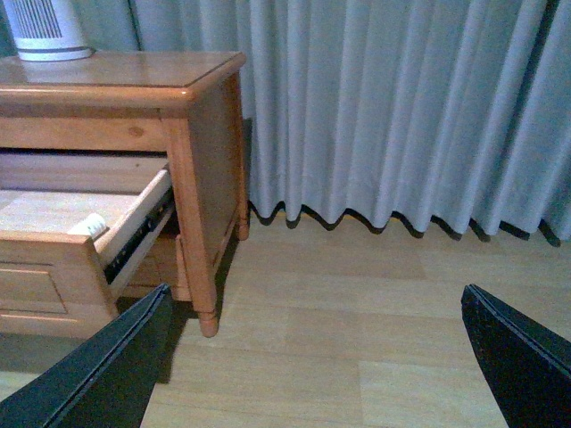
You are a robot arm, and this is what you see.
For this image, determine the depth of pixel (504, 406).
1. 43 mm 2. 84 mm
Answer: 2
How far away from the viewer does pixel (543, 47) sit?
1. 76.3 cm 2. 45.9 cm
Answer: 1
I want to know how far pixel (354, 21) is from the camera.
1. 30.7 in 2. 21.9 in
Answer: 1
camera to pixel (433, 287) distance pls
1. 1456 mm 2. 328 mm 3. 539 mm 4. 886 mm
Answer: 4
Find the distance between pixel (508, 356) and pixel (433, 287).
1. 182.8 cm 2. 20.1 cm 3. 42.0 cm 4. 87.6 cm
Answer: 4
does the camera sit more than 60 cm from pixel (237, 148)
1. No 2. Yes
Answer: 2
